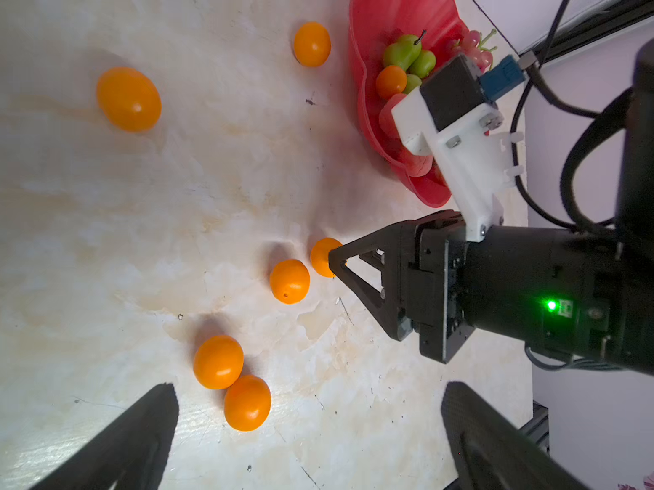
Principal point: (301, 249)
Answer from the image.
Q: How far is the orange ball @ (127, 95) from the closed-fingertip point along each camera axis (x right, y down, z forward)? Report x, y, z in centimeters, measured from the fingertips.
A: -9.9, -12.6, 6.3
